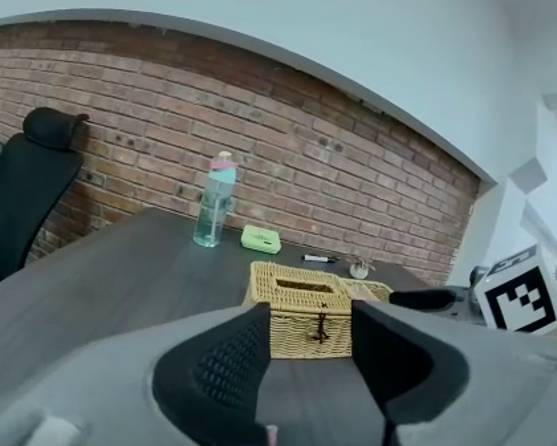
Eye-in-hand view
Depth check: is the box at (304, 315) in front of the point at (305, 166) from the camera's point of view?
yes
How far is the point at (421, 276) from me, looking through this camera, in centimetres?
101.0 cm
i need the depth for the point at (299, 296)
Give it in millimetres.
295 mm
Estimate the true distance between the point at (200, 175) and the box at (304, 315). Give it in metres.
0.663 m
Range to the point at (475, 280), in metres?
0.143 m
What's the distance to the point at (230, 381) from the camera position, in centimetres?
7.6 cm
